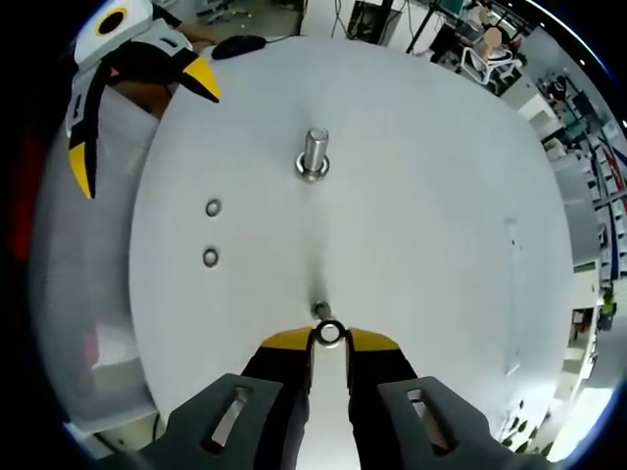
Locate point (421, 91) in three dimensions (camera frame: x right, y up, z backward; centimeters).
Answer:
(19.0, 28.2, -28.8)

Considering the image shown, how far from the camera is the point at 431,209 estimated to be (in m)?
0.234

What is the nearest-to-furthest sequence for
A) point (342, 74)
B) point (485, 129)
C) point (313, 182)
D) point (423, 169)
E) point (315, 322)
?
point (315, 322), point (313, 182), point (423, 169), point (342, 74), point (485, 129)

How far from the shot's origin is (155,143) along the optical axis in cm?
20.4

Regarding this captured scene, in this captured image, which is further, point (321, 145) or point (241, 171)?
point (241, 171)

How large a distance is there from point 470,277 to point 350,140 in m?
0.241

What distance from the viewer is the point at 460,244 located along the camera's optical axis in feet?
0.761

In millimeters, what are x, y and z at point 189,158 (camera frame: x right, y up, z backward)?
(-165, 101, -206)

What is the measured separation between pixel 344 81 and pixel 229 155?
0.216m

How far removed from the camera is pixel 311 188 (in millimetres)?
218

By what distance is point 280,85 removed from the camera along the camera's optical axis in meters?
0.245

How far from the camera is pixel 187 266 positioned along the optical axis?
184 millimetres

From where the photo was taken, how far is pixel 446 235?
0.756 feet

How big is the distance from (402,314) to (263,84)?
1.197ft

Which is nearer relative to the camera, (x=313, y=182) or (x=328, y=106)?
(x=313, y=182)

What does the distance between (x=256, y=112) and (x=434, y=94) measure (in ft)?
1.116

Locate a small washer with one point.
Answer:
(329, 332)

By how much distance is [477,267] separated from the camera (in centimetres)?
23.0
